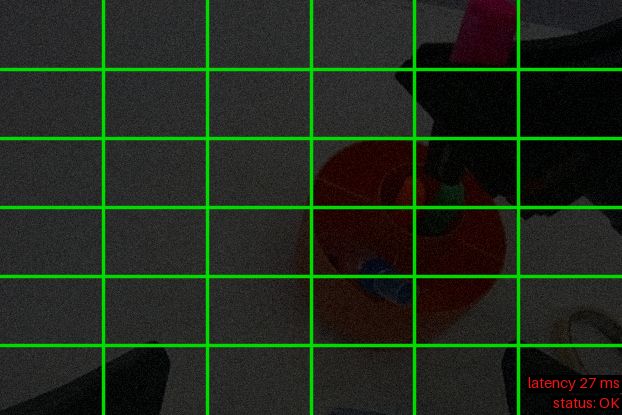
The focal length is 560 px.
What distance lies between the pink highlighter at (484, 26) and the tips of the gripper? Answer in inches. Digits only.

7.4

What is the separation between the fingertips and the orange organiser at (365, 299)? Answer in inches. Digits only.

8.4

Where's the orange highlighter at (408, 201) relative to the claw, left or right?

right

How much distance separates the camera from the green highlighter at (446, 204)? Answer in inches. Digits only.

14.6

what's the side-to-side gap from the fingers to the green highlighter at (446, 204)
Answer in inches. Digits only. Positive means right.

2.6

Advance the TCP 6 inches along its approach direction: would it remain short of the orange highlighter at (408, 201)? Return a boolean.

True

